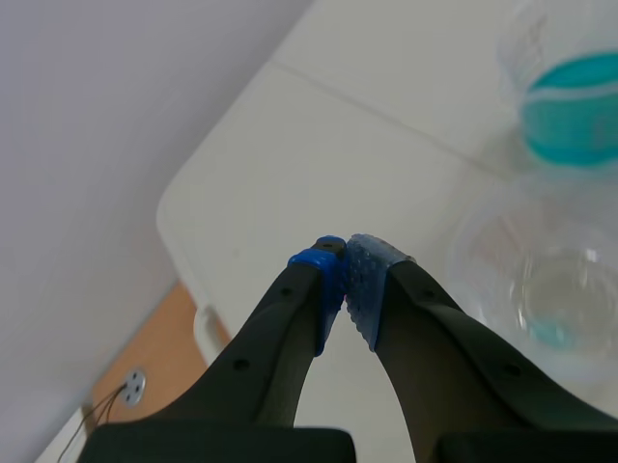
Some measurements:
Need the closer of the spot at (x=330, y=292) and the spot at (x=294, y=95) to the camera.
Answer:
The spot at (x=330, y=292).
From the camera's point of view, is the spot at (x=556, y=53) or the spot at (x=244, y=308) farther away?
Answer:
The spot at (x=244, y=308).
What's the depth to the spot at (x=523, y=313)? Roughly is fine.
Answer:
Roughly 24 cm.
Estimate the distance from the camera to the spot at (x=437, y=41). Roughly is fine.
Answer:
Roughly 37 cm.
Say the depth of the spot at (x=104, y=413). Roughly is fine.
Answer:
Roughly 75 cm.
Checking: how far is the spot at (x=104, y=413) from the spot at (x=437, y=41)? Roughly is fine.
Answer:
Roughly 86 cm.
